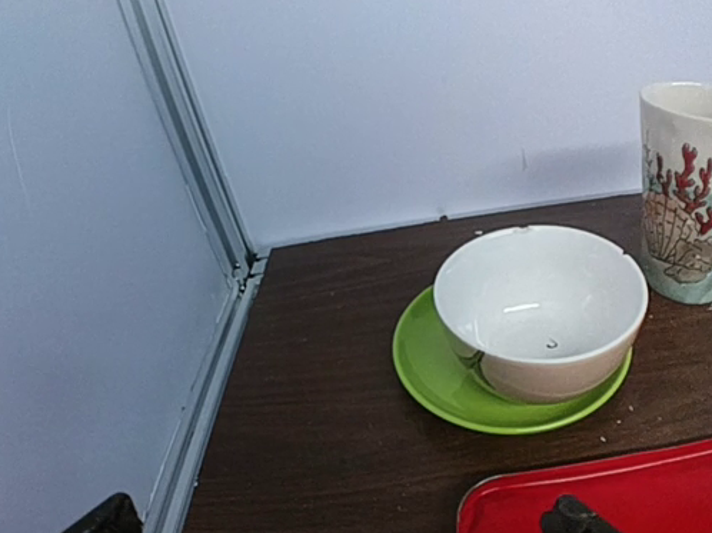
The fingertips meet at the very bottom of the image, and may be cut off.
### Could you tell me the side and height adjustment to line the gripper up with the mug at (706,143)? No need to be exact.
right 21 cm and up 7 cm

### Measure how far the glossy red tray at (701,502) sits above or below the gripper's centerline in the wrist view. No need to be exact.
down 8 cm

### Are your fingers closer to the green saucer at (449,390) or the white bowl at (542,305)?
the green saucer

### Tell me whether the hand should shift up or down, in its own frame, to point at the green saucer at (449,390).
down

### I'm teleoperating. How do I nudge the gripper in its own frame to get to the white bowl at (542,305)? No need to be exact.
right 13 cm, down 5 cm and forward 19 cm

